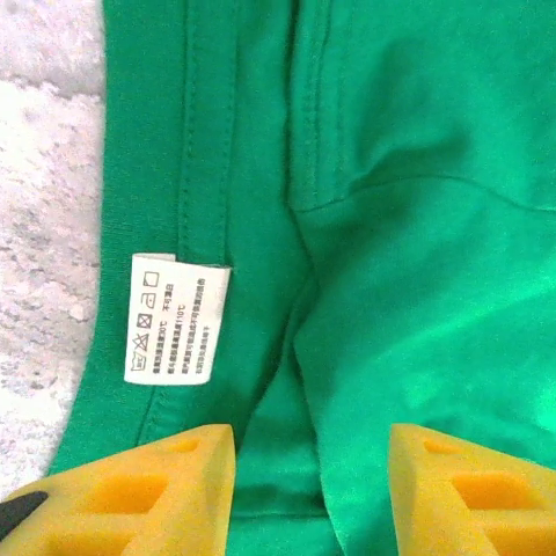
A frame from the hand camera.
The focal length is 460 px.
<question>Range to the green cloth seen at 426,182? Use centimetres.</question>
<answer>approximately 11.1 centimetres</answer>
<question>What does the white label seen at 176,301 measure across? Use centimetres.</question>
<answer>approximately 2.1 centimetres</answer>
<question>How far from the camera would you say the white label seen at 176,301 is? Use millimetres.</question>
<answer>approximately 105 millimetres</answer>
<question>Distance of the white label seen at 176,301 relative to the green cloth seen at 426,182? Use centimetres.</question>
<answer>approximately 6.6 centimetres</answer>
